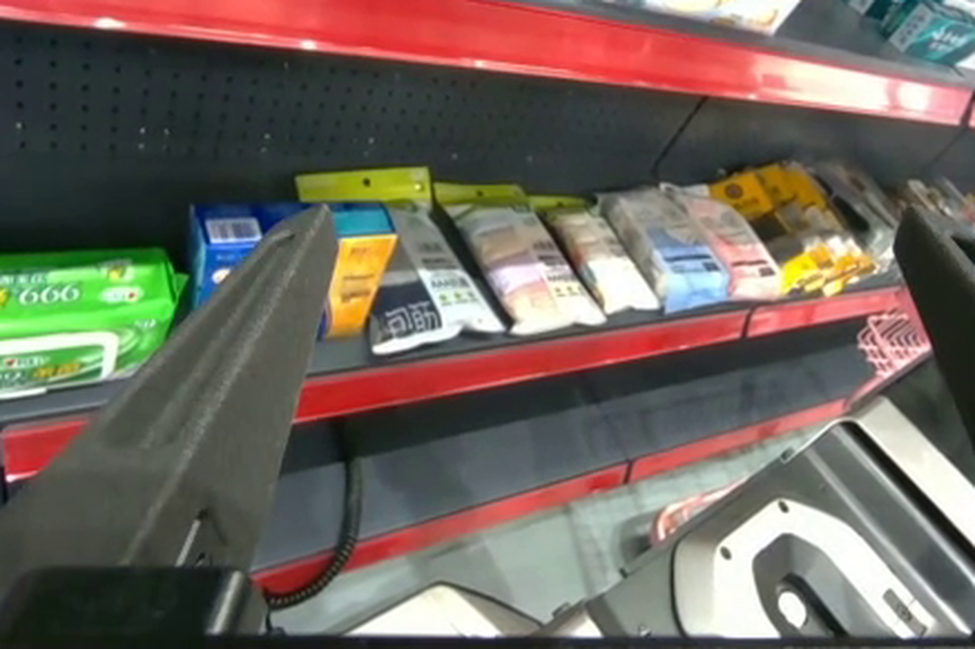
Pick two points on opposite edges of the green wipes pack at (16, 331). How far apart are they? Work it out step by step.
Real size ≈ 11.0 cm
Endpoints: (12, 255), (20, 393)
Apparent size = √((20 - 12)² + (393 - 255)²) = 138 px
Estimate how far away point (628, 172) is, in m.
1.108
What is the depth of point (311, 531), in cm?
100.4
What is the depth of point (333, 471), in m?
1.060
